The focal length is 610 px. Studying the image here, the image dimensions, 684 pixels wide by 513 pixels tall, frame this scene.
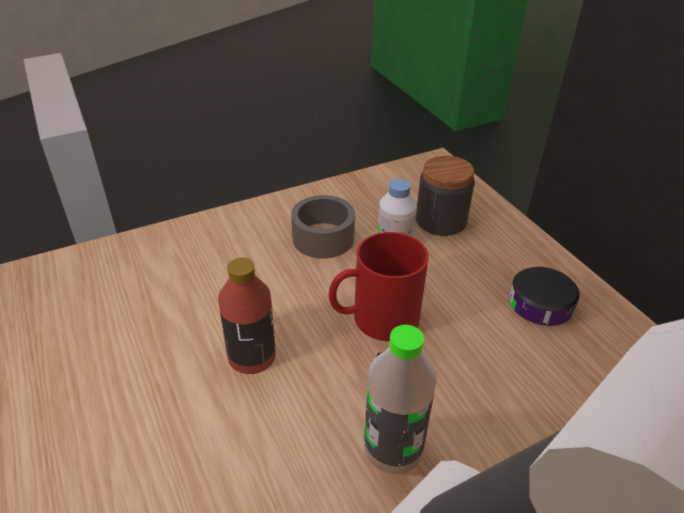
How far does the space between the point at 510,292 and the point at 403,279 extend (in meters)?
0.198

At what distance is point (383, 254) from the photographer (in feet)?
2.620

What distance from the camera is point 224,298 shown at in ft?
2.217

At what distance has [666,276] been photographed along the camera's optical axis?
3.668ft

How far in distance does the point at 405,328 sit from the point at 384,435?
12.0cm

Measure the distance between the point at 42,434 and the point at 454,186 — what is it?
62.4cm

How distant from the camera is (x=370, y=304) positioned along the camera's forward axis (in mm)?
752

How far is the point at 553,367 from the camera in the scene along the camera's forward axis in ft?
2.486

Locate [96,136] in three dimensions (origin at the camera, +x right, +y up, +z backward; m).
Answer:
(-1.111, 0.545, -2.696)

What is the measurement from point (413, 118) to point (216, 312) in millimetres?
2210

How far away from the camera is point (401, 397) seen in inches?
22.12

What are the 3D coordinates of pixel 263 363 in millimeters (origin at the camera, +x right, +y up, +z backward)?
(-96, -131, -735)

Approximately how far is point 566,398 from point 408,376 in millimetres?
266

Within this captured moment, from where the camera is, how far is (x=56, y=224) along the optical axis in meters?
2.197

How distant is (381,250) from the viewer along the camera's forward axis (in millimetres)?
793

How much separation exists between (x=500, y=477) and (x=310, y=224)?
2.286ft

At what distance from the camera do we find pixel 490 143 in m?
2.672

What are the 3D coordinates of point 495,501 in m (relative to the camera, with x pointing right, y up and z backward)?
(0.073, -0.117, -0.293)
